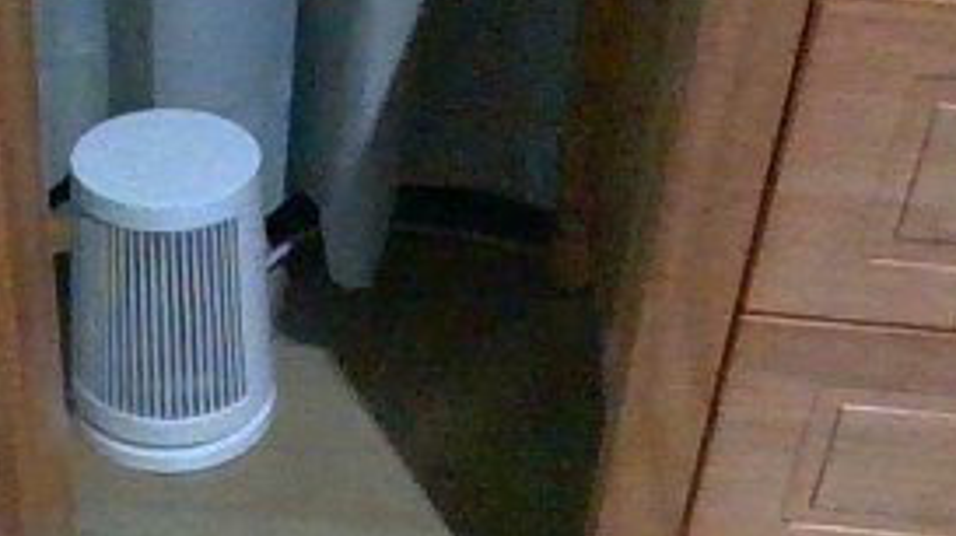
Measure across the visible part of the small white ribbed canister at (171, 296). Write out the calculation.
Actual size ≈ 22.2 cm
Edge pixels: (171, 110), (171, 471)
Apparent size = 471 - 110 = 361 px
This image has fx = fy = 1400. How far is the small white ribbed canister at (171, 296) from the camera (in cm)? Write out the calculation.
Distance = focal length · actual size / apparent size = 1400 · 22.2 / 361 = 86.1 cm
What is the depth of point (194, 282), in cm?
81.8
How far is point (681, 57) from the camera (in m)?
0.528
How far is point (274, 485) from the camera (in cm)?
86.2
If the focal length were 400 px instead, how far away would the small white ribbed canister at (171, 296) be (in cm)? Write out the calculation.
Distance = focal length · actual size / apparent size = 400 · 22.2 / 361 = 24.6 cm
